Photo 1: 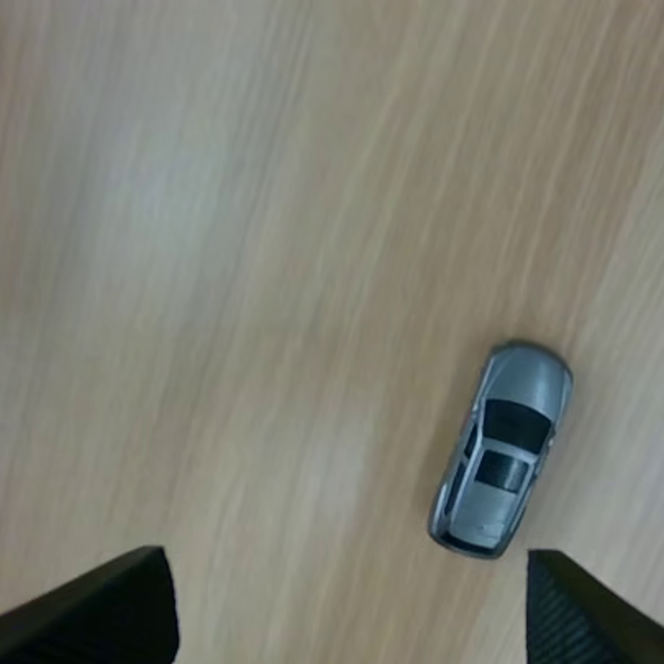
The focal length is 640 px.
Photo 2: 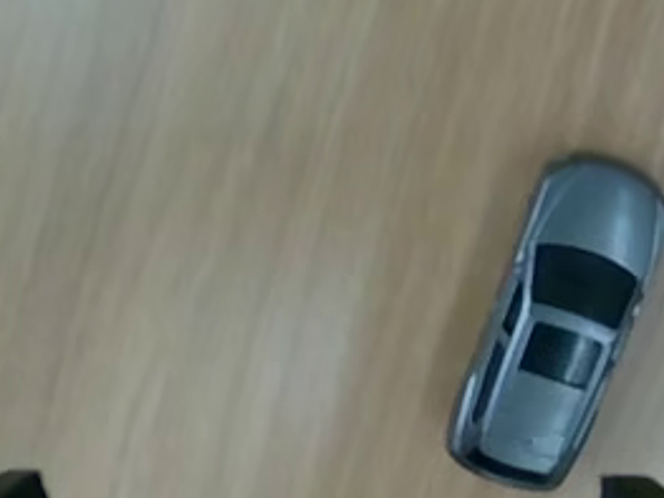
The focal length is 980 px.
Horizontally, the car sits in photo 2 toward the right.
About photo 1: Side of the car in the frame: right.
